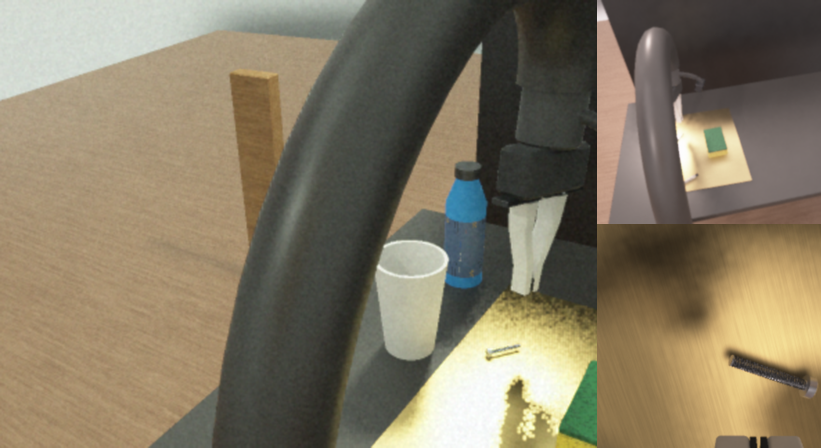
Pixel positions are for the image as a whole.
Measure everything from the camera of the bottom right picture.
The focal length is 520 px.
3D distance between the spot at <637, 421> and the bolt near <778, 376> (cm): 6.1
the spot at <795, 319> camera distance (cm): 21.5
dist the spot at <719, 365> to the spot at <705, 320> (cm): 2.1
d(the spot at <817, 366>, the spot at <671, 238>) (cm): 8.4
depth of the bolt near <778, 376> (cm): 21.5
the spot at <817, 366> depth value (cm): 22.4
